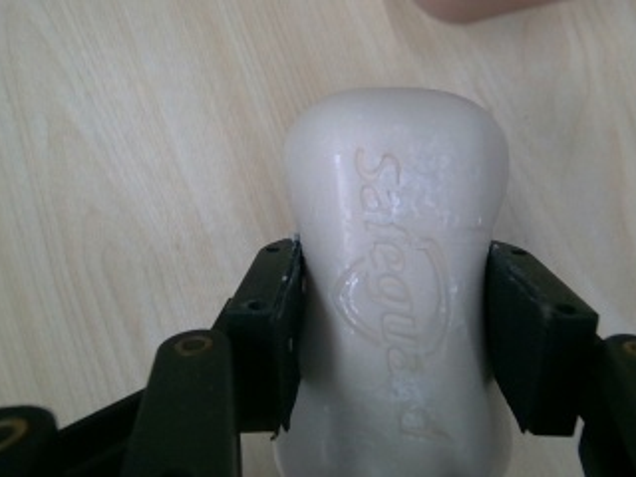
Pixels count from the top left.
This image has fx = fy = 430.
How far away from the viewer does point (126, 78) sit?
Estimated at 16.3 centimetres.
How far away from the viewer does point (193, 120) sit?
Estimated at 16.1 centimetres.
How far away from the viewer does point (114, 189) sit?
Estimated at 16.2 centimetres.
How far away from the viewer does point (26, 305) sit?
Estimated at 16.4 centimetres.
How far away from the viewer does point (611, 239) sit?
Estimated at 14.9 centimetres.
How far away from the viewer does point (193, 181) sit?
Estimated at 16.0 centimetres.
